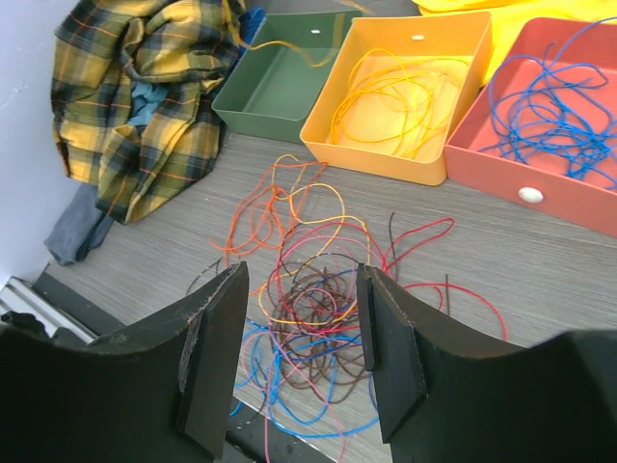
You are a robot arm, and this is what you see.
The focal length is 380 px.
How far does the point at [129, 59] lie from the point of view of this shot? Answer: 57.2cm.
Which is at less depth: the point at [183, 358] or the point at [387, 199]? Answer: The point at [183, 358].
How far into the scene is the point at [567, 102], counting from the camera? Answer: 42.3cm.
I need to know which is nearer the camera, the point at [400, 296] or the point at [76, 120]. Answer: The point at [400, 296].
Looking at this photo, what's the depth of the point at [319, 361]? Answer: 40.7cm.
